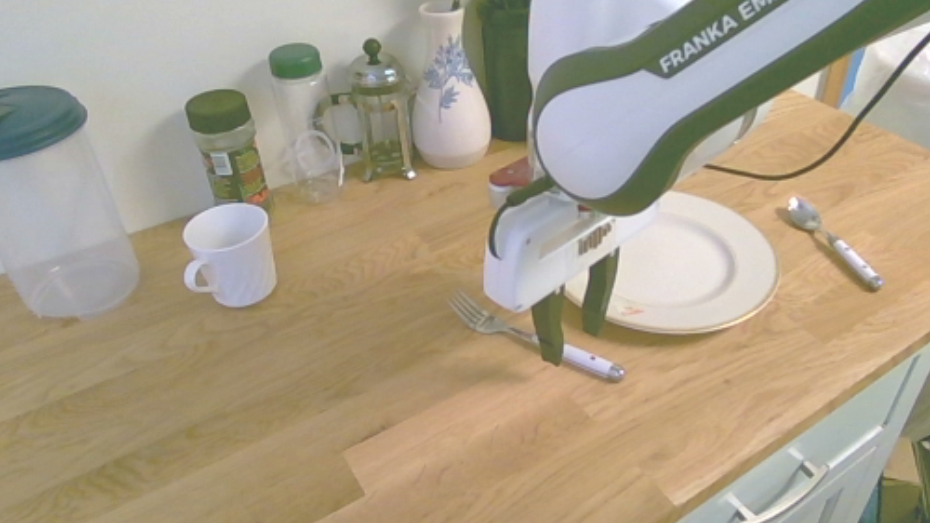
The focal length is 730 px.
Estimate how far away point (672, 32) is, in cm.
35.9
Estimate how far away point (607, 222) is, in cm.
61.0
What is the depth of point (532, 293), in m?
0.567
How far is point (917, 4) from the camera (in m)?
0.301
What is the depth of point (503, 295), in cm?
55.5
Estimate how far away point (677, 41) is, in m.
0.358
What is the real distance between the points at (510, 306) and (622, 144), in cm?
20.4
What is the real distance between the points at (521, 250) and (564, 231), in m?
0.052
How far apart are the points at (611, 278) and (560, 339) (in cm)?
7.5
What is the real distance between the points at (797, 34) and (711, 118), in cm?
5.6
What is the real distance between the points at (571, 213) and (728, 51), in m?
0.236
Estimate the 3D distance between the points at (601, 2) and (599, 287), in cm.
27.7
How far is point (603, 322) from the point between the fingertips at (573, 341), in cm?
3.4
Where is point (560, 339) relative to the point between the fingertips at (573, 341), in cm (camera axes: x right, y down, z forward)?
-1.5, -0.7, -4.1
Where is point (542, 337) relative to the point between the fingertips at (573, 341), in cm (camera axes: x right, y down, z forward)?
-3.1, -0.8, -3.7
